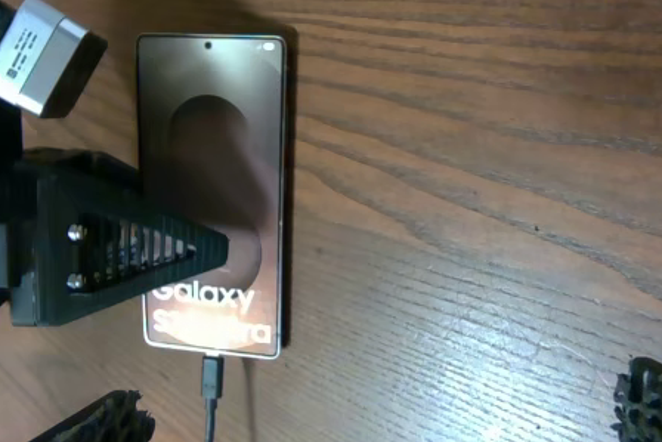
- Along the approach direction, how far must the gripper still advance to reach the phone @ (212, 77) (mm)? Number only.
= 175
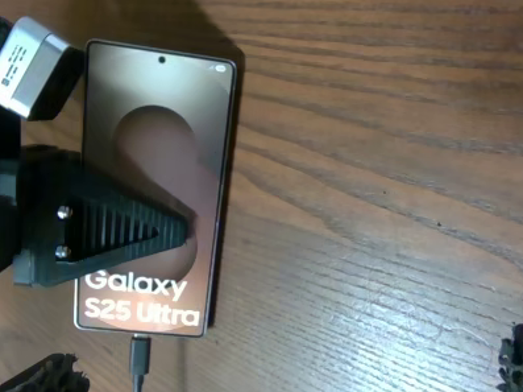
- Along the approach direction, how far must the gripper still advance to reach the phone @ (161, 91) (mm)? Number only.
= 165
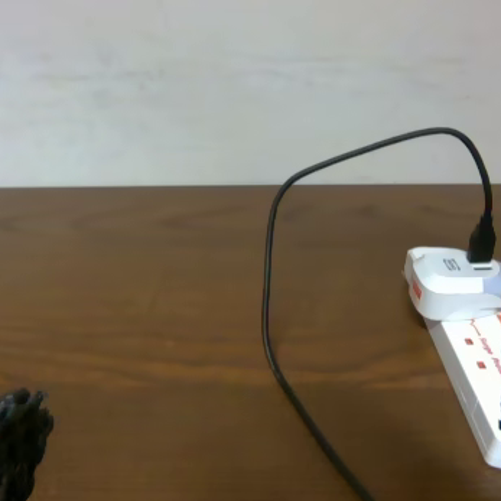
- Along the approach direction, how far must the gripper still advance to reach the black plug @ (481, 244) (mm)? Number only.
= 240
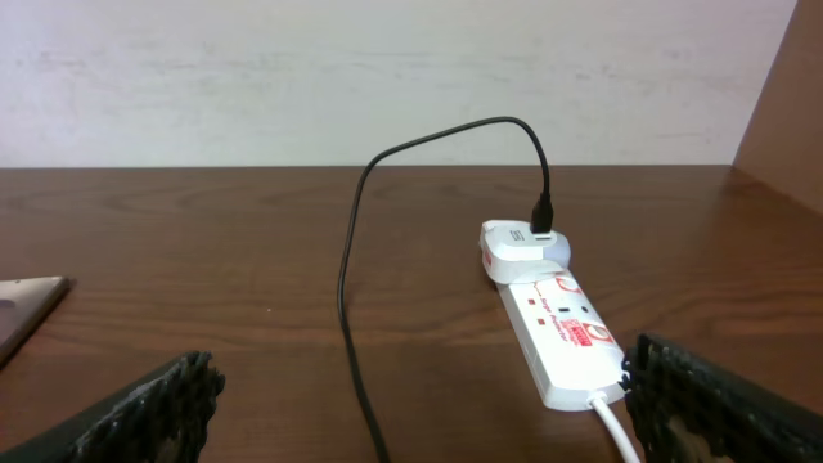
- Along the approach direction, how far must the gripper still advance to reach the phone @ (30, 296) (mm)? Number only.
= 217
